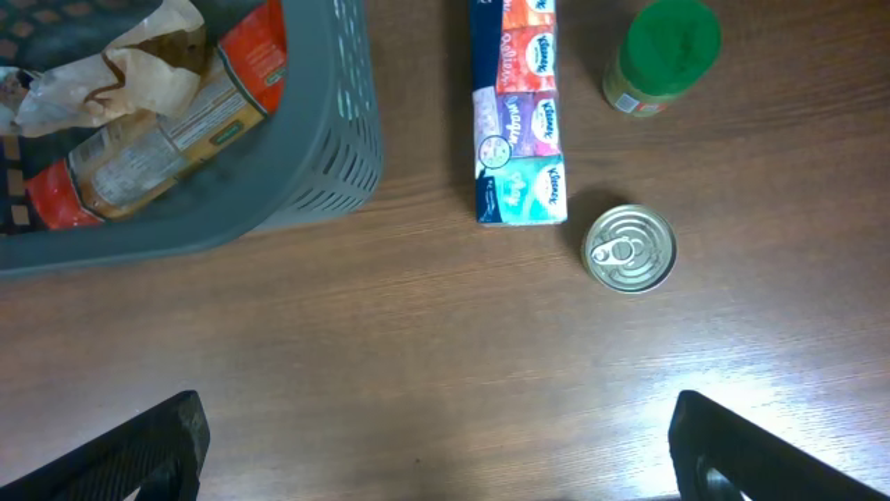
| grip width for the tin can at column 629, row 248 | 0.08 m |
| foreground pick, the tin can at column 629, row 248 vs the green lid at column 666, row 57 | the green lid |
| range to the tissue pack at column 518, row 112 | 0.37 m |
